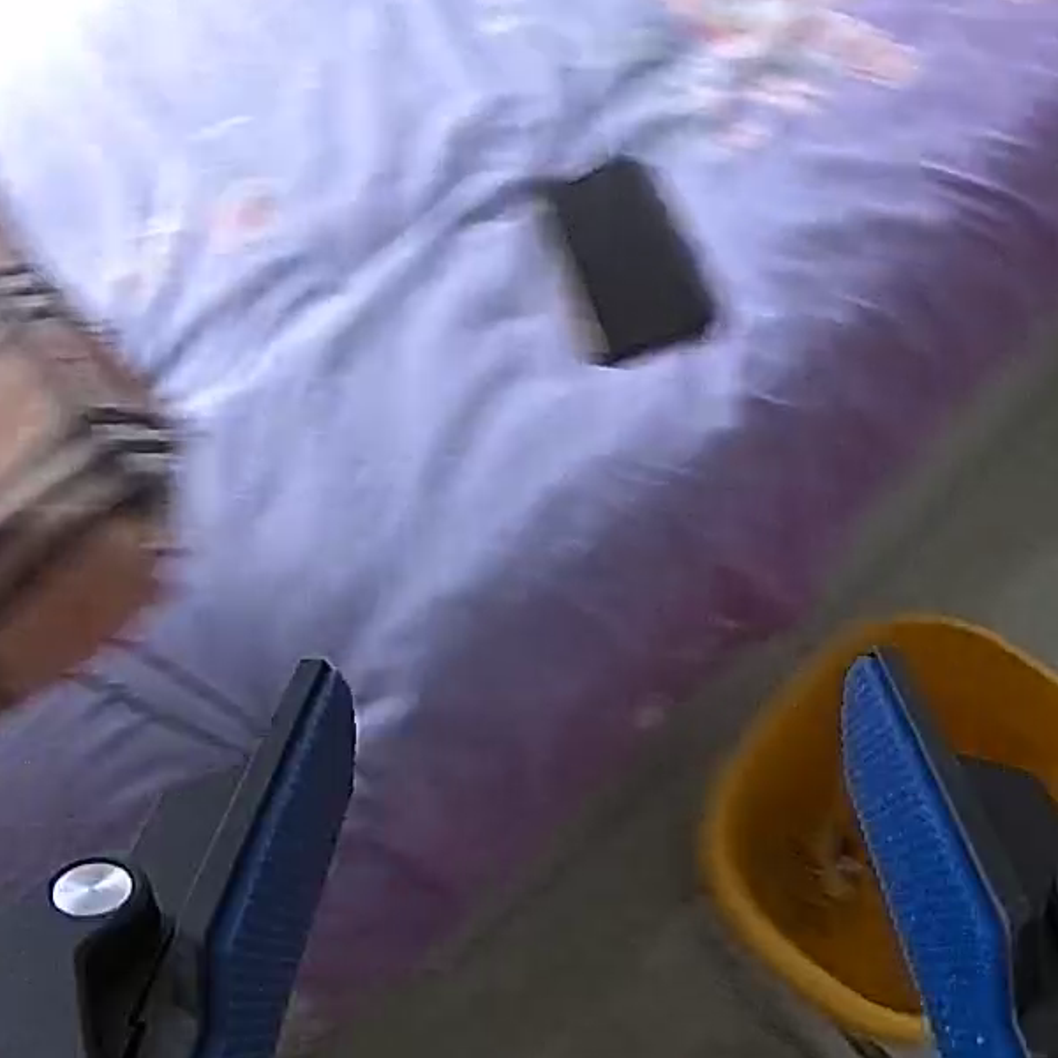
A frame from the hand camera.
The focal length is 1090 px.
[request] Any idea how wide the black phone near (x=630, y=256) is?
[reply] 7.9cm.
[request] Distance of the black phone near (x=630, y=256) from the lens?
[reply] 63.0cm.
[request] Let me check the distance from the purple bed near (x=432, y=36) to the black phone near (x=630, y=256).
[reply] 30.9cm.
